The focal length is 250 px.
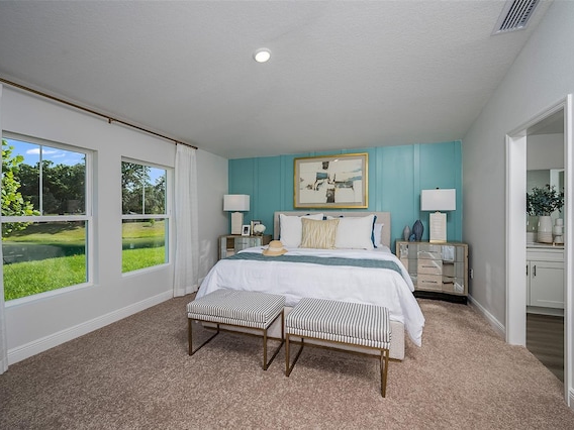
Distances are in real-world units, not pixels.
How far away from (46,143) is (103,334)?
6.72ft

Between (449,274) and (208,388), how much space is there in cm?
345

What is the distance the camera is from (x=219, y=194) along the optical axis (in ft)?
16.5

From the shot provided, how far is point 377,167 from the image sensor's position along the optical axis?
4.35 meters

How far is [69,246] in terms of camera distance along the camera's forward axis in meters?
2.73

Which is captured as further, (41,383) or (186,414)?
(41,383)

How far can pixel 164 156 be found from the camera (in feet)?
12.3

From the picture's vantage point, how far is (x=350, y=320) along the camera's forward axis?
5.86ft

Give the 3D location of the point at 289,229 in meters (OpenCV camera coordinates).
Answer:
(0.04, 0.23, 3.96)

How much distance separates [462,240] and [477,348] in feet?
7.00

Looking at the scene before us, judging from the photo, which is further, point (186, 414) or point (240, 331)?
point (240, 331)

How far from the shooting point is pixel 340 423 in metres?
1.46

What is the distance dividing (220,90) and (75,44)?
3.49 ft

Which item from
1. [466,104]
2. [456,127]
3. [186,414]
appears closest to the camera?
[186,414]

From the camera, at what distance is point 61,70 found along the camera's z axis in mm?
2013

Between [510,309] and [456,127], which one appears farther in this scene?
[456,127]

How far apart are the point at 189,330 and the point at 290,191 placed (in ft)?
10.5

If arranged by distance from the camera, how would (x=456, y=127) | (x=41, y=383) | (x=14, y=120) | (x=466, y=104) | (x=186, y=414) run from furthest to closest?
1. (x=456, y=127)
2. (x=466, y=104)
3. (x=14, y=120)
4. (x=41, y=383)
5. (x=186, y=414)

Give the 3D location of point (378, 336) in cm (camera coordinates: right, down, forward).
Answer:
(63, 83, 169)

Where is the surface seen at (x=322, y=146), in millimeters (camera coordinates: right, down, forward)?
(629, -1199, 4337)

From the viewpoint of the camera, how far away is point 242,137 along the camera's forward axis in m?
3.85

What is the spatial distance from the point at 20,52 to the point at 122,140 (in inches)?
53.5

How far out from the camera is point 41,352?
89.8 inches
